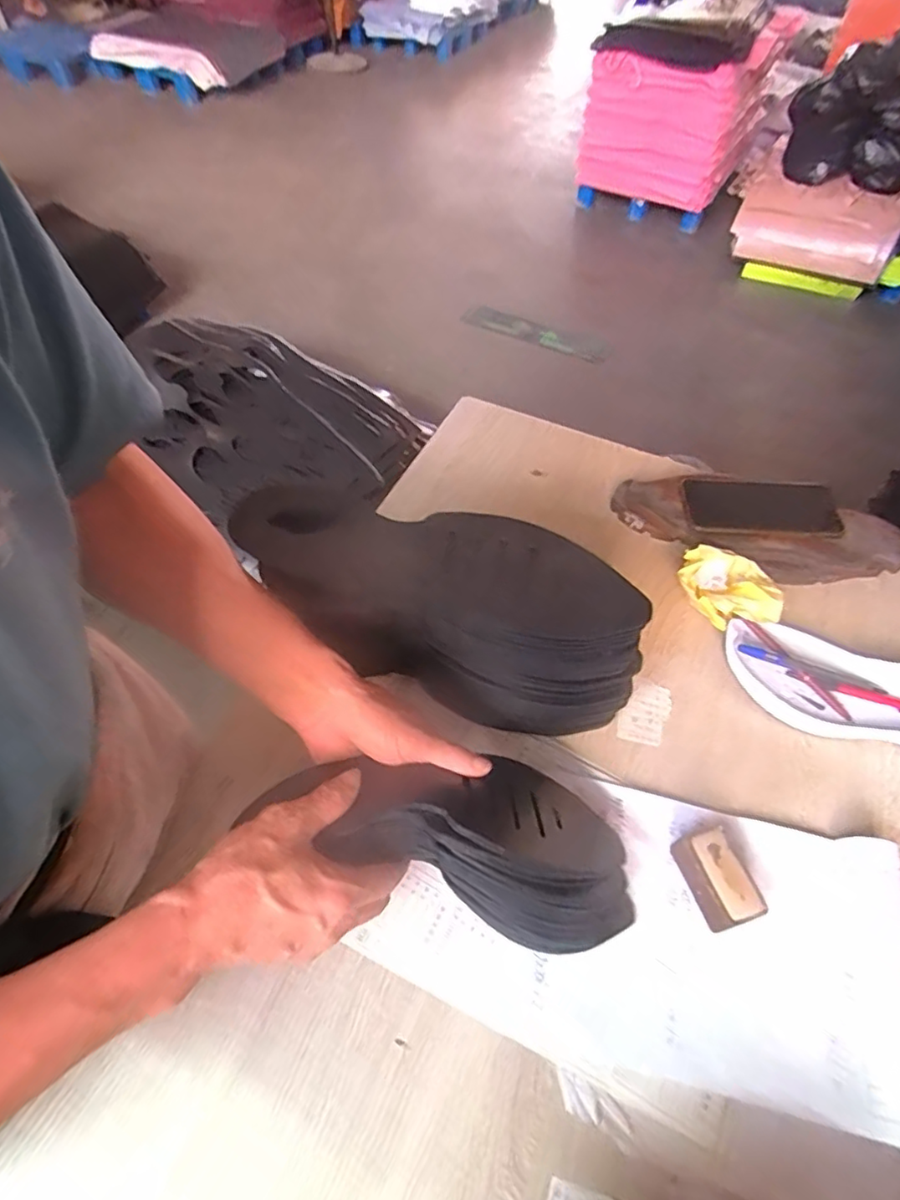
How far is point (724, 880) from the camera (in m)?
0.45
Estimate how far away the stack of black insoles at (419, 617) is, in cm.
50.6
